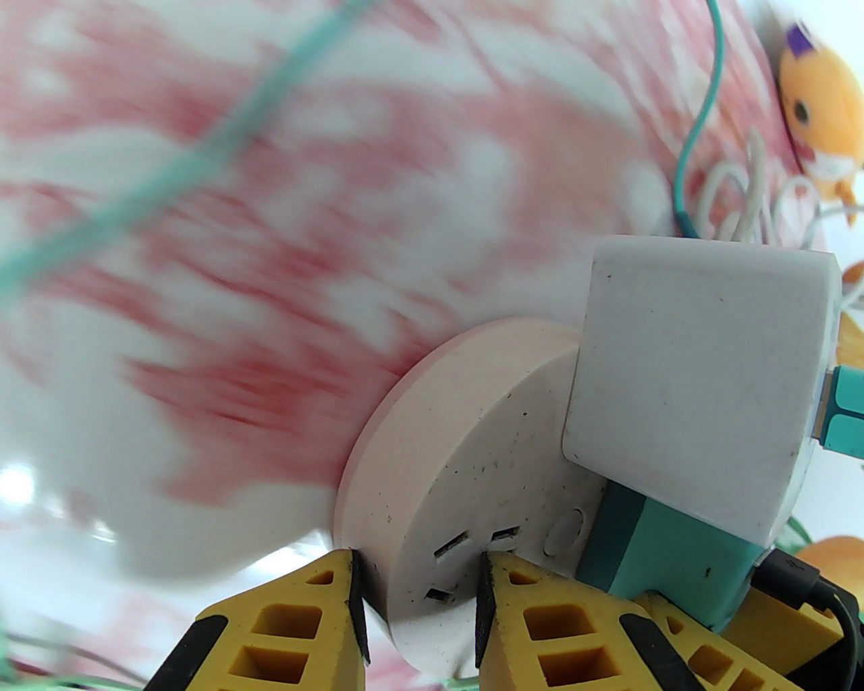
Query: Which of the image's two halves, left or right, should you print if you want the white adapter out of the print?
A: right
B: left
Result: B
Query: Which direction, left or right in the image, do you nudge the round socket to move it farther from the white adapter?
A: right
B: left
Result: B
